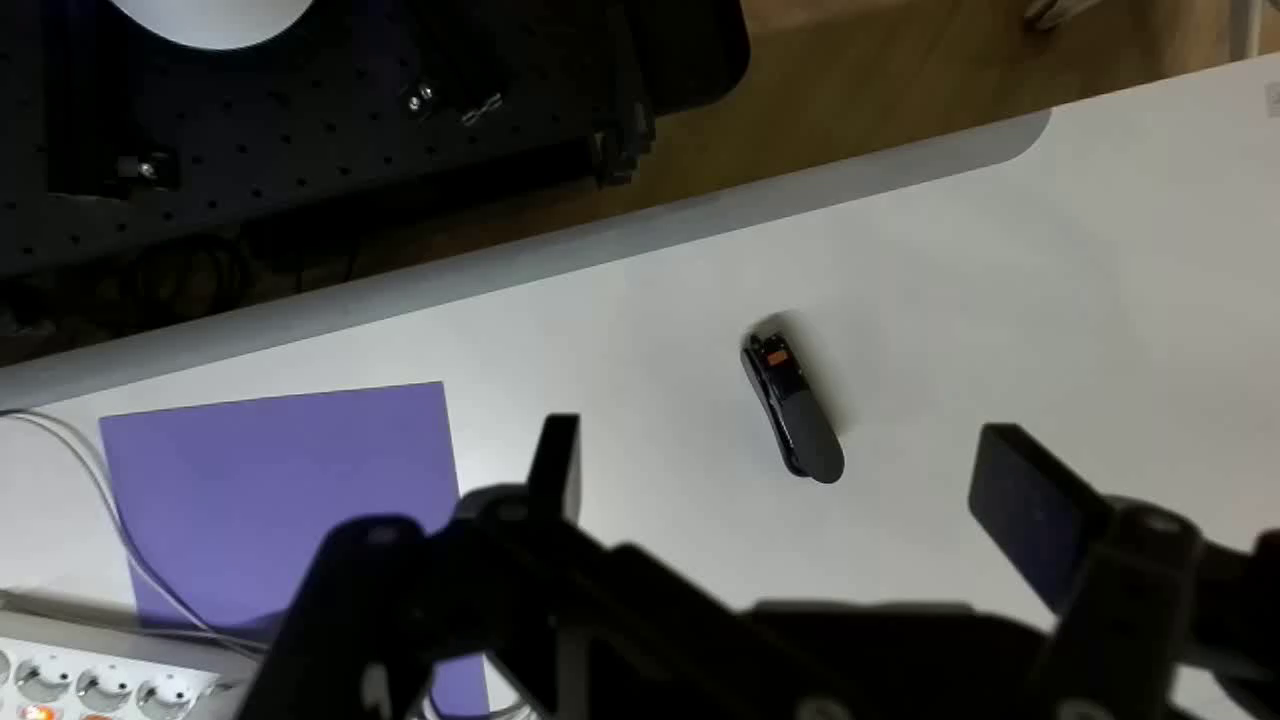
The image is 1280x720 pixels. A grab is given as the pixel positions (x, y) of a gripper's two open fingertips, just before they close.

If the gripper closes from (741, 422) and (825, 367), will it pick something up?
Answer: Yes

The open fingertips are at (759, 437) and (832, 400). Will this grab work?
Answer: Yes

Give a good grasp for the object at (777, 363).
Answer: [[759, 420], [819, 391]]

